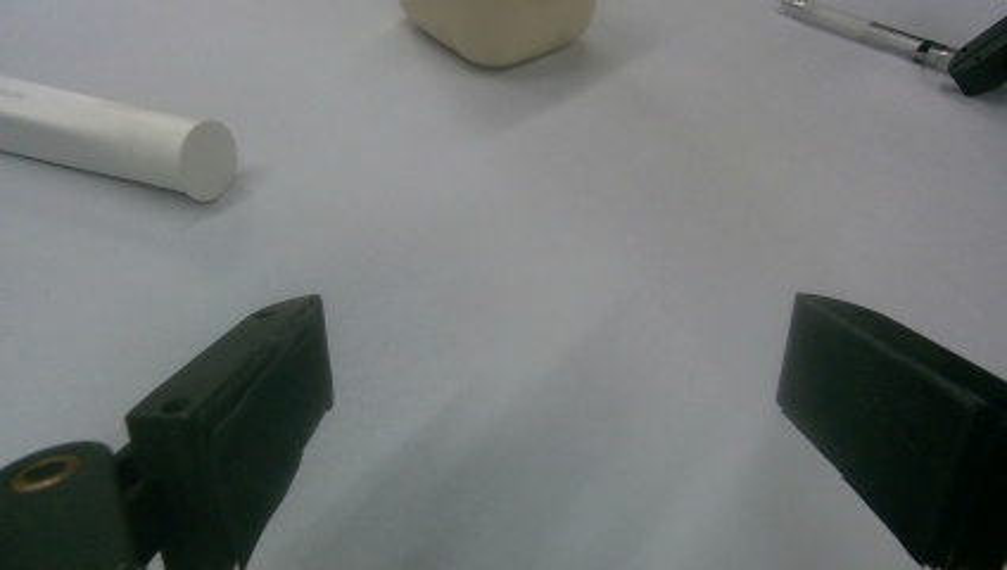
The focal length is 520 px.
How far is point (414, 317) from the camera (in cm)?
15.3
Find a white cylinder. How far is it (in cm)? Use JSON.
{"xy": [115, 136], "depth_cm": 16.0}
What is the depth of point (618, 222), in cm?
18.8
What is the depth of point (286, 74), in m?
0.226
